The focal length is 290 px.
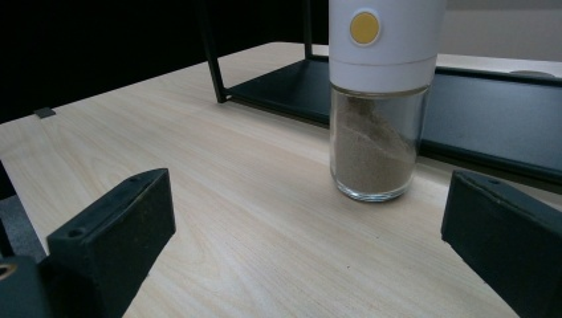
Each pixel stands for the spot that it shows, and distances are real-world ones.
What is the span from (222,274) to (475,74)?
0.346 m

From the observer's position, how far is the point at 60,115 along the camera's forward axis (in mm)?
378

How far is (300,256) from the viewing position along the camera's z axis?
161mm

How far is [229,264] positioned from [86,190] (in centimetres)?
15.0

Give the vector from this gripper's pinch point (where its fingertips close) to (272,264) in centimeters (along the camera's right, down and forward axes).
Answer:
(-1.3, 5.1, 4.5)

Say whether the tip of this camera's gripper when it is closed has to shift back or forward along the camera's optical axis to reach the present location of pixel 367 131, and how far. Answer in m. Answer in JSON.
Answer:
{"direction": "forward", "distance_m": 0.052}

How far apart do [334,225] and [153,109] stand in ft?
0.974

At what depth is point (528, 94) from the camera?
0.281m

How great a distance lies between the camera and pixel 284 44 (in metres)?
0.640

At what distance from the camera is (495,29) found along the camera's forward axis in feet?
4.049

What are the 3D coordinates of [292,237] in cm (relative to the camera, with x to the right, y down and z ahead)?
(0.7, 4.7, 17.2)

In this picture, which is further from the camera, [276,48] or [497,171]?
[276,48]

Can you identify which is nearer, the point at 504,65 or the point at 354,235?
the point at 354,235

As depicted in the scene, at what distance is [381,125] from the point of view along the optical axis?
0.528ft

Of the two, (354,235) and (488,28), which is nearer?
(354,235)

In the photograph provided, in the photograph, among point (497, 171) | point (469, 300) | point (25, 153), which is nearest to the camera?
point (469, 300)

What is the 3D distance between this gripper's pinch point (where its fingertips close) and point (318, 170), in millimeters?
120

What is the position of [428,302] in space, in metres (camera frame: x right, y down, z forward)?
(0.069, 0.067, 0.132)

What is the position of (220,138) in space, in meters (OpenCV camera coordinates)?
(-0.060, -0.021, 0.290)

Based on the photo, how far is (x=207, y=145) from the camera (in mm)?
280

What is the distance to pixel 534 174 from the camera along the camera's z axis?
187mm

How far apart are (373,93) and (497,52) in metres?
1.503

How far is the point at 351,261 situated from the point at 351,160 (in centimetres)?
5.9

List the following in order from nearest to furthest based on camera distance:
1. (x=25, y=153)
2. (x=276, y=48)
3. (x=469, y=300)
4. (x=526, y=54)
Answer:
1. (x=469, y=300)
2. (x=25, y=153)
3. (x=276, y=48)
4. (x=526, y=54)

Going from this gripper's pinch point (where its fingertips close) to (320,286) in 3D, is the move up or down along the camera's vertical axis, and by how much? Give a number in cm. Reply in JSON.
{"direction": "down", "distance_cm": 5.7}

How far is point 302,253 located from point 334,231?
26 mm

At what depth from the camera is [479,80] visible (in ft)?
1.050
